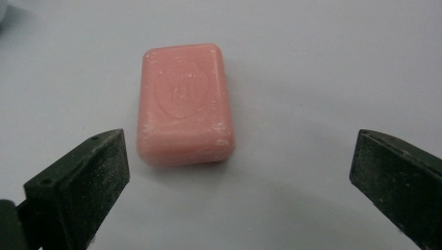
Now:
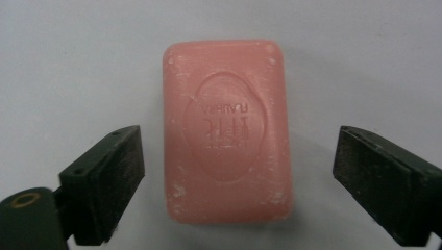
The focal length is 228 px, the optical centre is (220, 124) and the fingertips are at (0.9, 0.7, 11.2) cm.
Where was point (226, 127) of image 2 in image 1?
[182, 86]
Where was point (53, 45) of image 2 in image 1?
[67, 69]
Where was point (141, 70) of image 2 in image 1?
[129, 80]
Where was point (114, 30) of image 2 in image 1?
[112, 58]
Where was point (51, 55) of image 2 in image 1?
[64, 75]
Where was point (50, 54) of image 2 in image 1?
[64, 75]
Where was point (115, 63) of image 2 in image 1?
[110, 77]
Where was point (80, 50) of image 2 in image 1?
[86, 71]
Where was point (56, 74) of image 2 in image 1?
[66, 86]
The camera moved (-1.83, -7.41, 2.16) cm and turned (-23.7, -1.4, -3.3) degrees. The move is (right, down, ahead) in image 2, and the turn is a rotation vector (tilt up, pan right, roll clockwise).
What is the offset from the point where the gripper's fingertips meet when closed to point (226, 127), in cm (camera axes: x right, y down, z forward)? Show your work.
Match in image 1: (182, 86)
Lens distortion: small
Corrected for the turn = (182, 86) rotated by (23.7, 1.4, 3.3) degrees = (187, -27)
Disparity in y = -27 − 127 = -154 px
Pixels from centre = -27 − 124 = -151 px
Depth = (focal length × move down − pixels from centre × move ahead) ÷ disparity = (228 × (-7.41) − (-151) × 2.16) ÷ (-154) = (-1689.48 − (-326.16)) ÷ (-154) = -1363.32 ÷ (-154) = 8.9 cm
Right of the camera = (x − centre x) × depth ÷ focal length = (226 − 220) × 8.9 ÷ 228 = 0.2 cm
Down from the camera = (y − centre y) × depth ÷ focal length = (127 − 124) × 8.9 ÷ 228 = 0.1 cm
From the fingertips = (right, down, depth) − fingertips = (0.2, 0.1, 8.9) − (0.9, 0.7, 11.2) = (-0.7, -0.6, -2.3) cm
Would the fingertips close on that exact spot? maybe
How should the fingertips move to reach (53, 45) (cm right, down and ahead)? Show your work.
Match in image 1: (67, 69)
Lens distortion: small
Corrected for the turn = (67, 69) rotated by (23.7, 1.4, 3.3) degrees = (48, -59)
Disparity in y = -59 − 45 = -104 px
Pixels from centre = -59 − 124 = -183 px
Depth = (focal length × move down − pixels from centre × move ahead) ÷ disparity = (228 × (-7.41) − (-183) × 2.16) ÷ (-104) = (-1689.48 − (-395.28)) ÷ (-104) = -1294.2 ÷ (-104) = 12.4 cm
Right of the camera ≈ -9.2 cm
Down from the camera ≈ -4.4 cm
From the fingertips = (right, down, depth) − fingertips = (-9.2, -4.4, 12.4) − (0.9, 0.7, 11.2) = (-10.1, -5.1, 1.2) cm
Would the fingertips close on that exact spot? no
